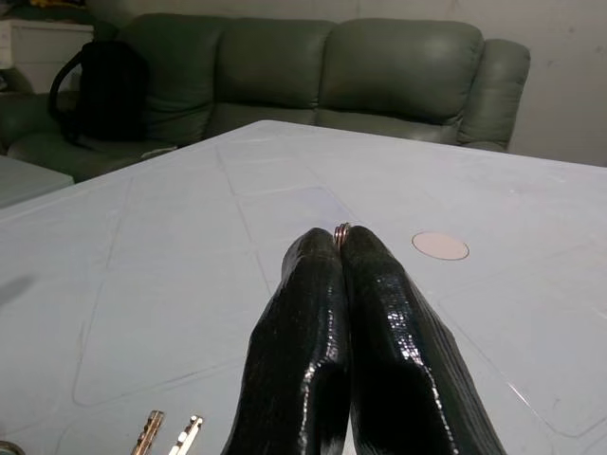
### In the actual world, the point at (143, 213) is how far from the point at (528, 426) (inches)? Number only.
13.1

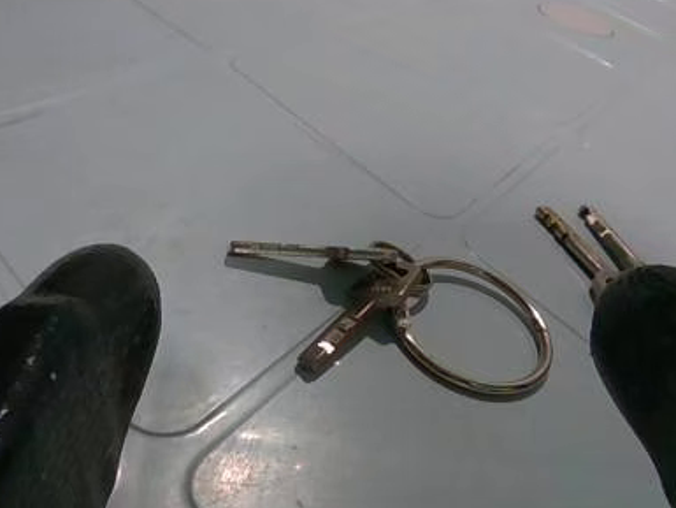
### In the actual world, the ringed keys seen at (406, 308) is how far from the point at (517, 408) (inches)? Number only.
1.4

